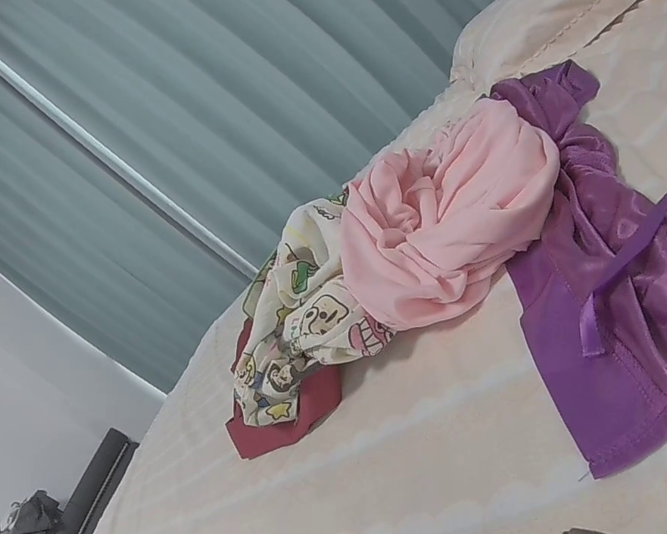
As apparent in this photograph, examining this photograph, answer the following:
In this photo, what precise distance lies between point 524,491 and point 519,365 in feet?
0.24

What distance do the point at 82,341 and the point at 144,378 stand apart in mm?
550

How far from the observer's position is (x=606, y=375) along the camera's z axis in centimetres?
13.8

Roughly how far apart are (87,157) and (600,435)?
2.28 m

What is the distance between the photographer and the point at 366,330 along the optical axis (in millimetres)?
291

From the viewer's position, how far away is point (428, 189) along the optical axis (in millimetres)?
346

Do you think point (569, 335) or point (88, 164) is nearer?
point (569, 335)

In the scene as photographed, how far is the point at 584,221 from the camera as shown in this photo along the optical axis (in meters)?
0.21

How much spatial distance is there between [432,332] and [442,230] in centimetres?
7.8

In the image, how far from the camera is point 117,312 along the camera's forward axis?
2.43m

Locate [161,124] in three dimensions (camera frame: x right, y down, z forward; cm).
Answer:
(-76.6, -65.2, 169.4)

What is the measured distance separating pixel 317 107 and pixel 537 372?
1534 mm

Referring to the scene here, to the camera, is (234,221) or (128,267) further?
(128,267)

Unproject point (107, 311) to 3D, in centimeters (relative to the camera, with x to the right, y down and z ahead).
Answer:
(-152.0, 24.9, 244.4)

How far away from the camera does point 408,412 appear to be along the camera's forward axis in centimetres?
24.6

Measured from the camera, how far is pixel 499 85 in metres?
0.40

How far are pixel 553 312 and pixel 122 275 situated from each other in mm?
2476

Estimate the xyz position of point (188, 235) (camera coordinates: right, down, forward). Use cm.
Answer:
(-74.4, -17.2, 199.0)

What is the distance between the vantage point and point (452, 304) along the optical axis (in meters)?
0.27

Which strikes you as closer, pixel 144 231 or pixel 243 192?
pixel 243 192

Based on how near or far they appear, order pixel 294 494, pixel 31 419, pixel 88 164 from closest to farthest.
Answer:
pixel 294 494 → pixel 88 164 → pixel 31 419

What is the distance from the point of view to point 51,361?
2.41m

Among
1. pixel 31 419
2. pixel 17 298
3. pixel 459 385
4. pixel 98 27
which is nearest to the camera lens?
pixel 459 385
